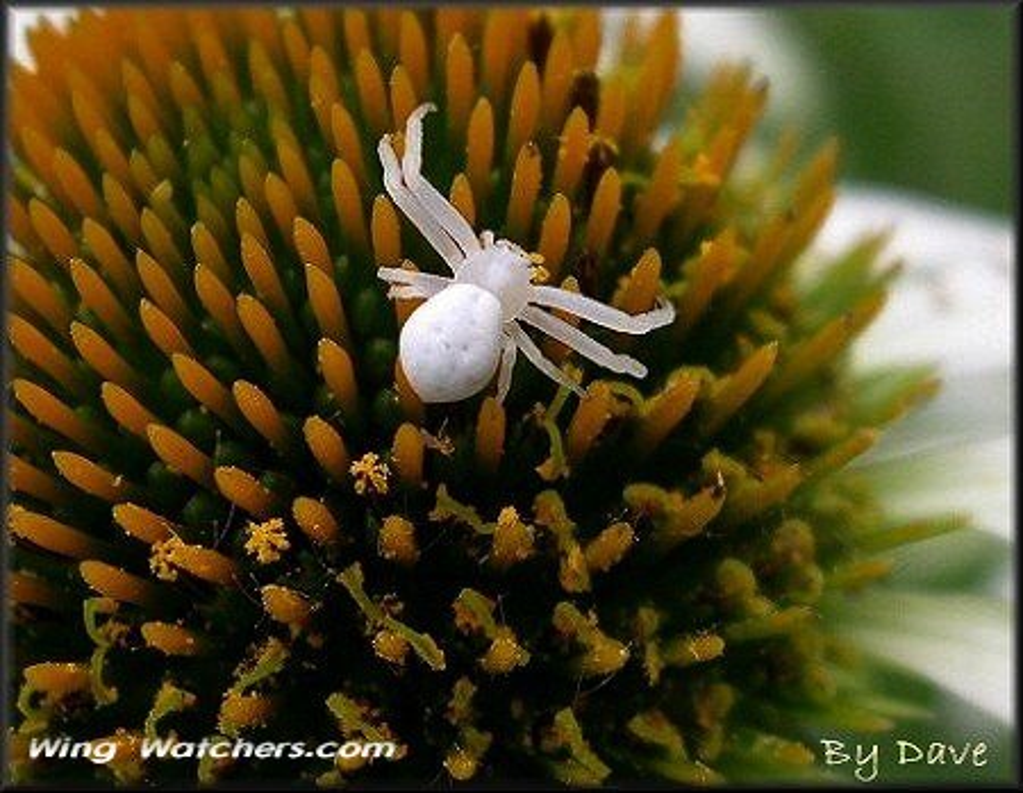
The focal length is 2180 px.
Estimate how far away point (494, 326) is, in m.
0.069
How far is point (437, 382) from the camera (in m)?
0.067
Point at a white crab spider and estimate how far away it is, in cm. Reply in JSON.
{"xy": [483, 296], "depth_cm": 6.9}
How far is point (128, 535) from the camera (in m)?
0.071
